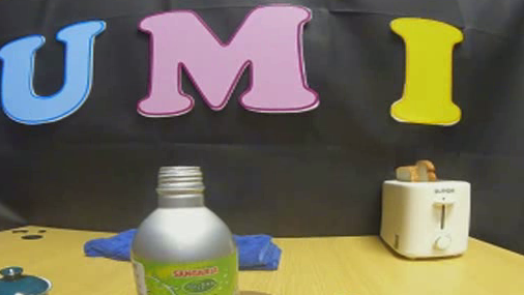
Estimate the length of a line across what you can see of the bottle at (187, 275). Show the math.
Real size ≈ 6.1 cm
Edges: (136, 277), (238, 274)
Apparent size = √((238 − 136)² + (277 − 274)²) = 102 px
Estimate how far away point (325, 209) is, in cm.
67.4
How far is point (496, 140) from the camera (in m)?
0.590
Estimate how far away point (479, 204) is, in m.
0.619
